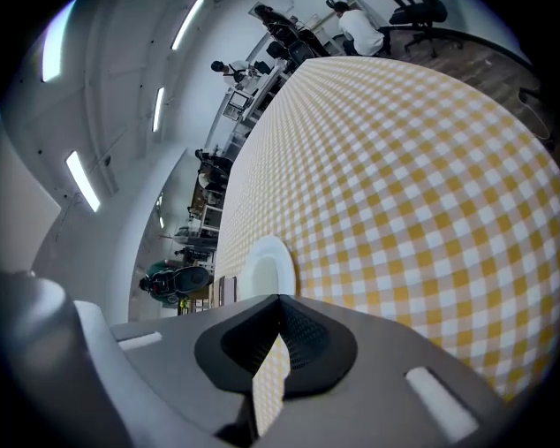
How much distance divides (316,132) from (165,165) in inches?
200.23

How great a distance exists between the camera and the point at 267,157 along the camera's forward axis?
37.8 centimetres

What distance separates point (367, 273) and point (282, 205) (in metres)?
0.179

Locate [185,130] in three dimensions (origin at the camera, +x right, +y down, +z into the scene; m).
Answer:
(-3.226, -3.249, 3.506)

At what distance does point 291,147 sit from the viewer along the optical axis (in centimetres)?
27.6

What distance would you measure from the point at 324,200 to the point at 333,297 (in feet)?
0.382

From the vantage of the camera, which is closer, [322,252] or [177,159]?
[322,252]

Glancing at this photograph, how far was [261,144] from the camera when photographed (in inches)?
18.32

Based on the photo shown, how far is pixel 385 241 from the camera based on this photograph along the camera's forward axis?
0.098 meters

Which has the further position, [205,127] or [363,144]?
[205,127]

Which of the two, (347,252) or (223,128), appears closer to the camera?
(347,252)

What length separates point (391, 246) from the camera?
0.093 meters

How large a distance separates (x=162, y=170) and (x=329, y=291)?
504.9 centimetres

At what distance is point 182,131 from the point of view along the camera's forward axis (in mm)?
3488

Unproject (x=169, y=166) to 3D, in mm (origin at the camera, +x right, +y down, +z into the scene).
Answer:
(-3513, -1850, 3351)

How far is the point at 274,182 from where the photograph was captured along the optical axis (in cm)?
29.5

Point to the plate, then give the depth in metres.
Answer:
(265,268), 0.228 metres

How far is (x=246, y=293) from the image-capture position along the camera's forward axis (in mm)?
257
